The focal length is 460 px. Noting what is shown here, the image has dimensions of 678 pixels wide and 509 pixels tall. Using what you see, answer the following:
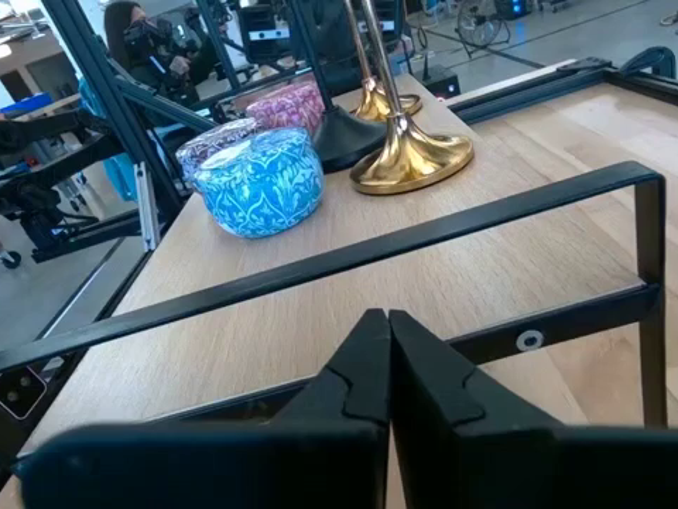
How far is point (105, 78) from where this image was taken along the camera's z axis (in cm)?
67.9

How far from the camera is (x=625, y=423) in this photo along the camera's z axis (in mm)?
242

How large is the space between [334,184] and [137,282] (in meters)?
0.120

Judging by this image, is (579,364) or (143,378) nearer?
(143,378)

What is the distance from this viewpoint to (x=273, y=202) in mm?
218

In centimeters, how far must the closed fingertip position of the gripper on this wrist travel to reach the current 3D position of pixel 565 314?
5.1

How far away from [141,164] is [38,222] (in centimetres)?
23.3

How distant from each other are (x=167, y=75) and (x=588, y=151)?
197.0 cm

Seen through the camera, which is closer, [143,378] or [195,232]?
[143,378]

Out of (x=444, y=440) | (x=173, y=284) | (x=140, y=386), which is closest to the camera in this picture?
(x=444, y=440)

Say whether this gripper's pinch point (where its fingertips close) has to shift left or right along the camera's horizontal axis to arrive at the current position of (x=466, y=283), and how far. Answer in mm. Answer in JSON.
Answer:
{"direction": "right", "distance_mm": 28}

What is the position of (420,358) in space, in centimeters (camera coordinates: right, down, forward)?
(1.4, 1.8, 7.9)

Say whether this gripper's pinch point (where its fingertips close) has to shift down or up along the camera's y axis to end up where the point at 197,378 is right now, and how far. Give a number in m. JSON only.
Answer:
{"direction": "down", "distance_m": 0.023}

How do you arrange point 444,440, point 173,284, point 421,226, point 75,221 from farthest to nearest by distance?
point 75,221 > point 173,284 > point 421,226 > point 444,440

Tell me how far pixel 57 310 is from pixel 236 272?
3.079 m

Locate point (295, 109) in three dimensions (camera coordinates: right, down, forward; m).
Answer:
(-0.032, -0.107, 0.337)

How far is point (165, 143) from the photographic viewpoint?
2.578 ft

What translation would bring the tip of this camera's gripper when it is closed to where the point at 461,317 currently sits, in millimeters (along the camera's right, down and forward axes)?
(23, 1, 25)

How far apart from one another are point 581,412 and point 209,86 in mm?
2250

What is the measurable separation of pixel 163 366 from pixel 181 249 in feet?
0.358

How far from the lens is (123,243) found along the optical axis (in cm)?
342.0

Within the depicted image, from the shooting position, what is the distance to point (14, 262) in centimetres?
384.5

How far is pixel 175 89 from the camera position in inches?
81.91

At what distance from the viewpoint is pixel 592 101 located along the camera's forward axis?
0.627 m

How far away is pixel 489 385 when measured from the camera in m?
0.069

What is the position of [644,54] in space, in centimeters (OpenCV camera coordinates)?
(41.7, -27.3, 61.1)

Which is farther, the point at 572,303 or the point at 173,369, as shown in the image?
the point at 173,369
